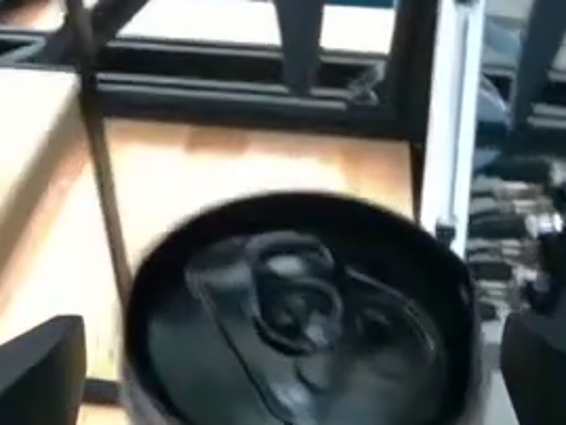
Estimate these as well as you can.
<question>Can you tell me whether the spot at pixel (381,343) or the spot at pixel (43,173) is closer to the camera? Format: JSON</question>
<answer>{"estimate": "spot at pixel (381,343)"}</answer>
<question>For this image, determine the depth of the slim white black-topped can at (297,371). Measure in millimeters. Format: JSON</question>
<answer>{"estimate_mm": 95}</answer>
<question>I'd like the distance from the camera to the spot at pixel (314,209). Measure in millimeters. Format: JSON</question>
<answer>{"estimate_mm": 119}</answer>
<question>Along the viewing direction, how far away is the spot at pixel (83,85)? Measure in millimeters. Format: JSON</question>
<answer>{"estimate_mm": 173}</answer>
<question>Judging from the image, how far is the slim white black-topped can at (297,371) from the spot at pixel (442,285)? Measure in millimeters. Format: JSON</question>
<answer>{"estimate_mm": 28}</answer>
